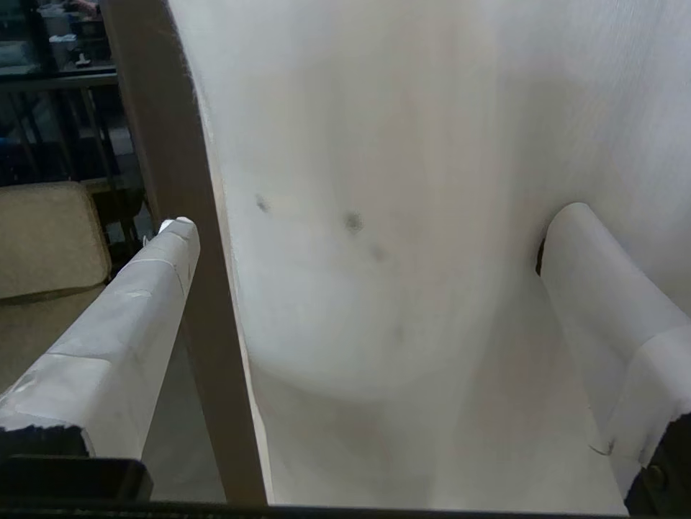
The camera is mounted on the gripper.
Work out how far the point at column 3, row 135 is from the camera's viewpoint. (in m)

1.69 m

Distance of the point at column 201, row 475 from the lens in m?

1.55 m

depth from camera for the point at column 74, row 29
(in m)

1.59 m

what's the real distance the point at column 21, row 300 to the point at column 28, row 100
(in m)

0.75 m

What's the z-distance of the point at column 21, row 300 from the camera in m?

1.73 m

